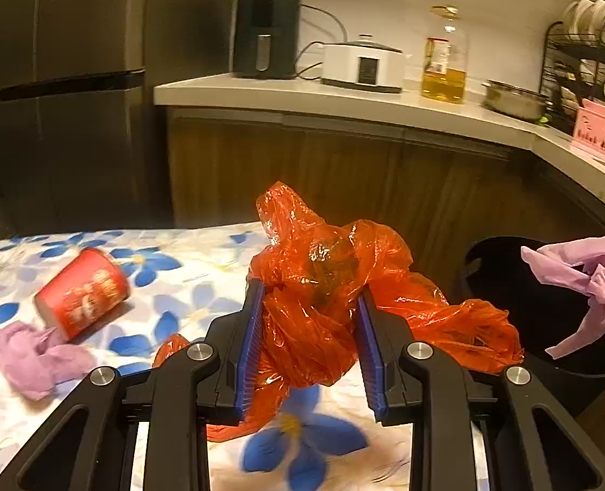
### Find a kitchen counter and give the pixel.
[365, 108]

### does the orange-red plastic bag at [322, 288] sit closer to the lens than the spot at [363, 481] does
Yes.

### what depth is the fridge at [70, 20] at
20.7 in.

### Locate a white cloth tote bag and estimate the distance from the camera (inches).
Not in view.

